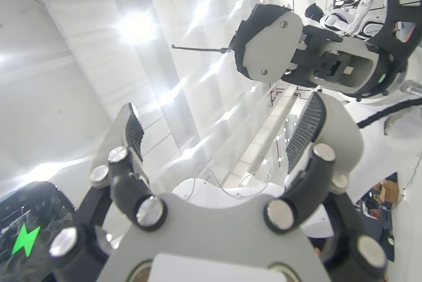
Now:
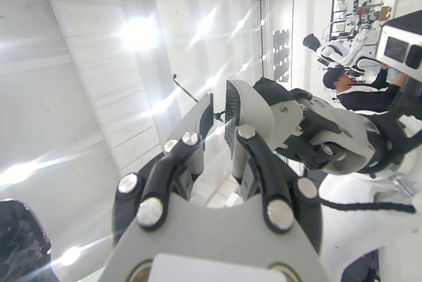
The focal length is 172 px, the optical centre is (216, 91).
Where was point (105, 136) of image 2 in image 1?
hidden
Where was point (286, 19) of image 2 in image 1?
out of view
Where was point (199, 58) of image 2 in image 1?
[200, 45]
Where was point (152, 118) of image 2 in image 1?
[160, 109]
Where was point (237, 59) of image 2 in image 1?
hidden
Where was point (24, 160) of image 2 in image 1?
[47, 159]
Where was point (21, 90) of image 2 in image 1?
[33, 94]
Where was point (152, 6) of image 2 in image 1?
out of view
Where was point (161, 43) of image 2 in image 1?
[159, 33]
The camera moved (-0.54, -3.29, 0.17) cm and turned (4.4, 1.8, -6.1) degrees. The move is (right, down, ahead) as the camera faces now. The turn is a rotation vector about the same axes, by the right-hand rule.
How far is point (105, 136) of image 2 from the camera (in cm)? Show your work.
In image 1: hidden, so can't triangulate
Estimated depth ≈ 295.1 cm
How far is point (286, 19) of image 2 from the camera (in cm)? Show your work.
In image 1: out of view, so can't triangulate
Estimated depth ≈ 646.8 cm
